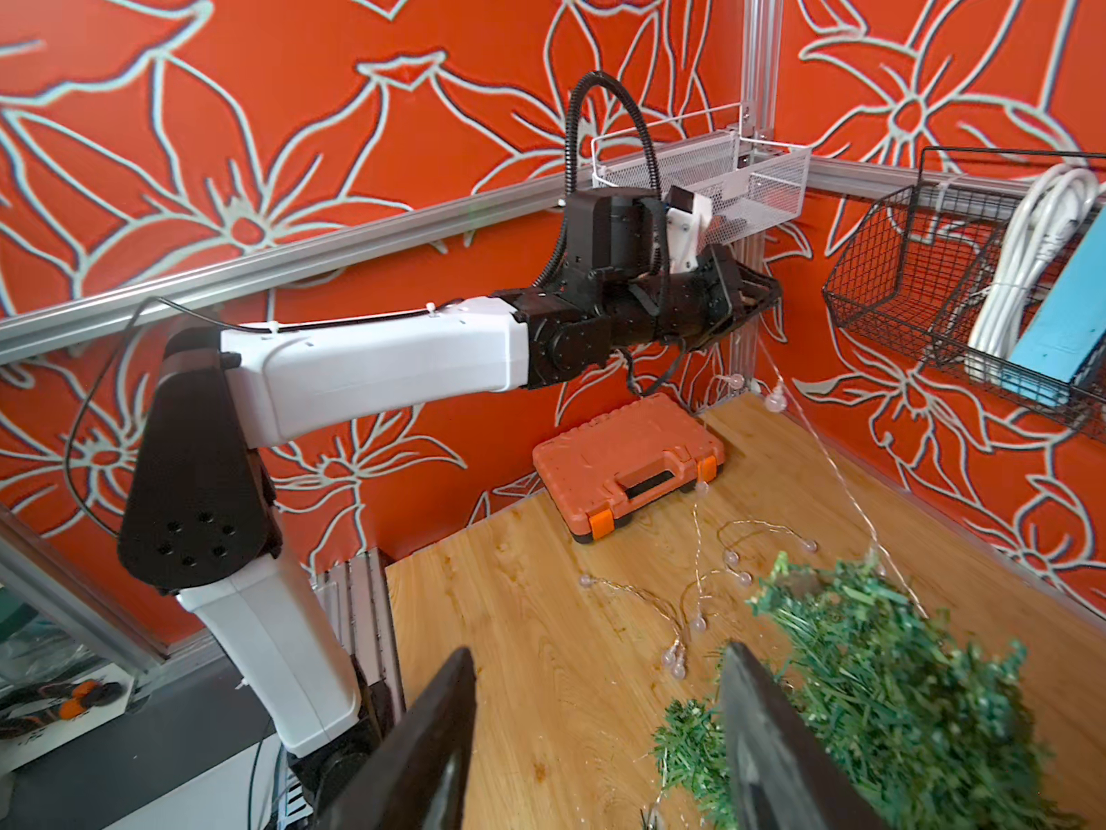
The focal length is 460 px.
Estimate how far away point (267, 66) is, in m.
0.441
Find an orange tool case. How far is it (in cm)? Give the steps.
Position in the image: (645, 451)
Opposite edges: (553, 499), (700, 423)
Span in the image = √((700 - 553)² + (499 - 423)²) = 165 px
Real span ≈ 26.9 cm
Depth = focal length · real span / span in the image = 460 · 26.9 / 165 = 75.0 cm
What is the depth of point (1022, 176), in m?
0.466
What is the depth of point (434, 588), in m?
0.662
